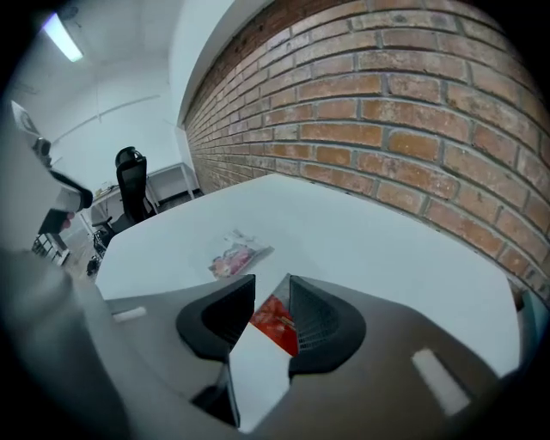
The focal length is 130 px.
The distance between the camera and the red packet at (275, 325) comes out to 3.8 inches.
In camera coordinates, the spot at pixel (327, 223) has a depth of 8.6 inches.
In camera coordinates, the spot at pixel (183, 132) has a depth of 71.2 inches.
